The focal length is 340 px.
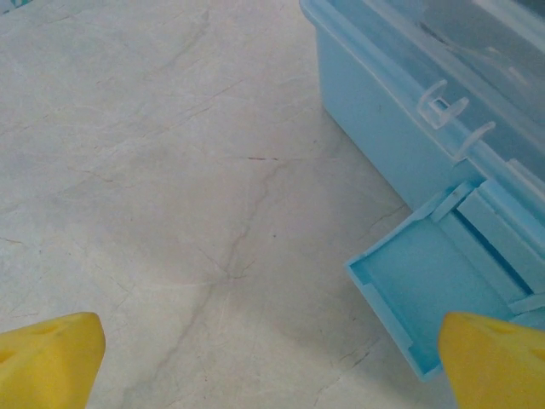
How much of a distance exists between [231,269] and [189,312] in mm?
29

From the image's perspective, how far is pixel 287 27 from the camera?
0.760 ft

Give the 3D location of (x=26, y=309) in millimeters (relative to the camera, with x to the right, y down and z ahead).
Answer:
(-128, 55, 176)

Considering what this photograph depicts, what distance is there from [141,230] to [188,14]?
17.6cm

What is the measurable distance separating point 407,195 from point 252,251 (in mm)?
80

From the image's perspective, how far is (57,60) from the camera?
0.845 ft

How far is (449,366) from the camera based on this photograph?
0.293 ft

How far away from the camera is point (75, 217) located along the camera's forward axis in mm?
195

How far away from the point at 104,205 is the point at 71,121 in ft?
0.251

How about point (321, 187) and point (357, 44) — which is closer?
point (357, 44)

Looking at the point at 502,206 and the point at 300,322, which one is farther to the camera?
the point at 300,322

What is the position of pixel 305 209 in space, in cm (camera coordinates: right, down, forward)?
(2.0, 0.2, 17.5)

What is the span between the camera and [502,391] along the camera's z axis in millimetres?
70

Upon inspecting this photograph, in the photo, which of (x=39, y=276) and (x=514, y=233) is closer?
(x=514, y=233)

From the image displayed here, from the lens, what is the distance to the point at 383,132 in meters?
0.143

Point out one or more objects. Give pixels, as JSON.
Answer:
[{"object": "latch", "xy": [426, 294]}]

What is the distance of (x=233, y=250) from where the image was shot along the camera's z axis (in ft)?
0.565

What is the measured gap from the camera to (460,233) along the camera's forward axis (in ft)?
0.362
